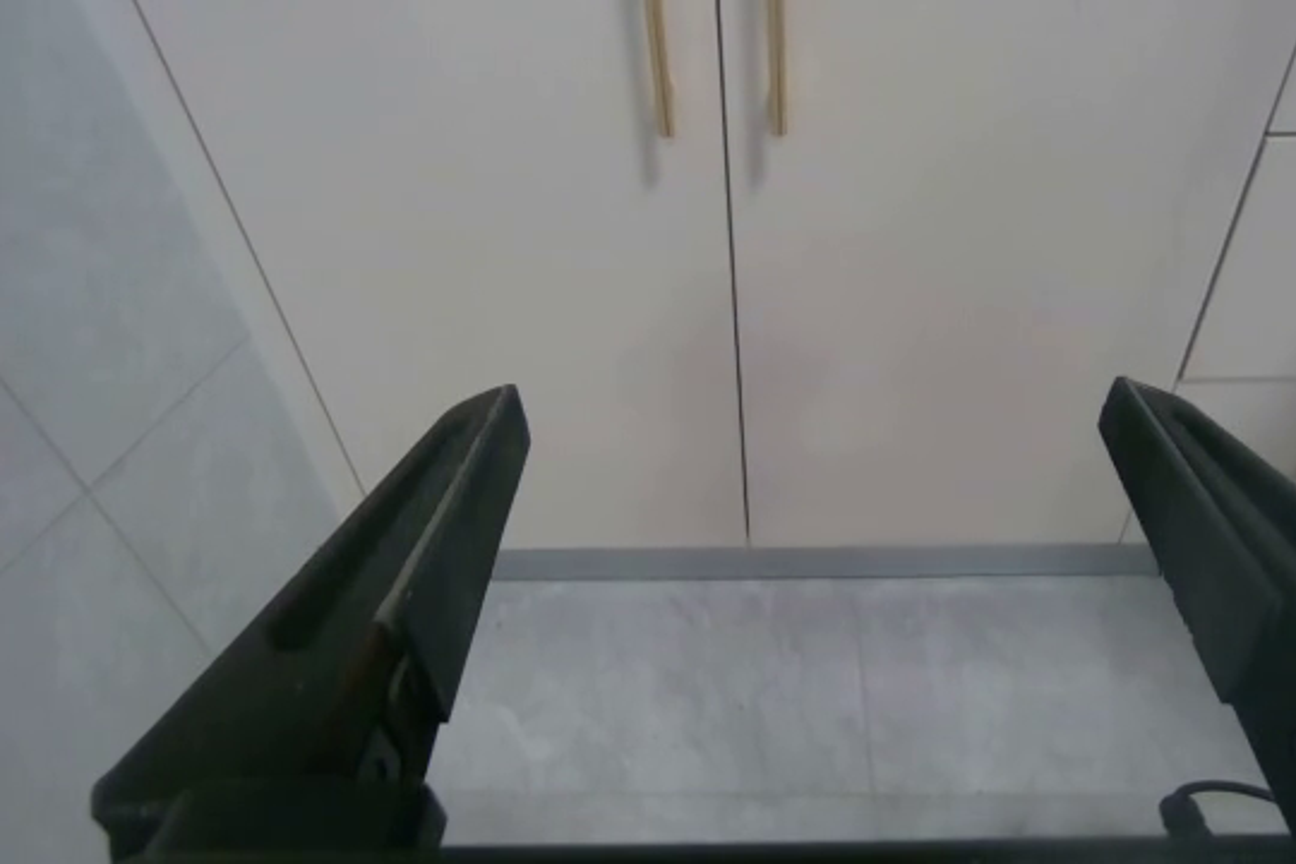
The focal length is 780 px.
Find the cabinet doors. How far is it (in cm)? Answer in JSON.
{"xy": [956, 265], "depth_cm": 66.2}
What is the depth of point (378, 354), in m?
0.707
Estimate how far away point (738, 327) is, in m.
0.700
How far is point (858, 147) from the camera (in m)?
0.598
